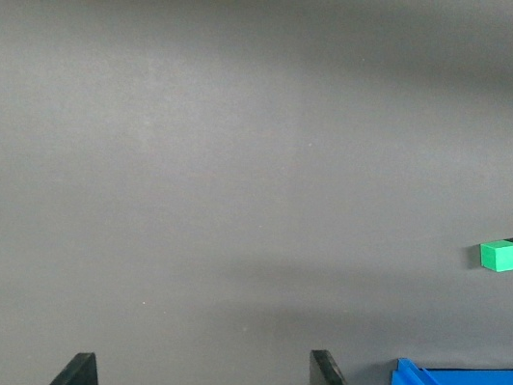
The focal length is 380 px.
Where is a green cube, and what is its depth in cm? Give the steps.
Location: (500, 256)
Edges: (500, 240), (502, 271)
Apparent size = √((502 − 500)² + (271 − 240)²) = 31 px
Real size ≈ 4.5 cm
Distance from the camera = focal length × real size ÷ apparent size = 380 × 4.5 ÷ 31 = 55.2 cm
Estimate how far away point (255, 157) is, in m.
0.537
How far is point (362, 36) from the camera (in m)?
0.509
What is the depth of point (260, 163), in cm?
53.8
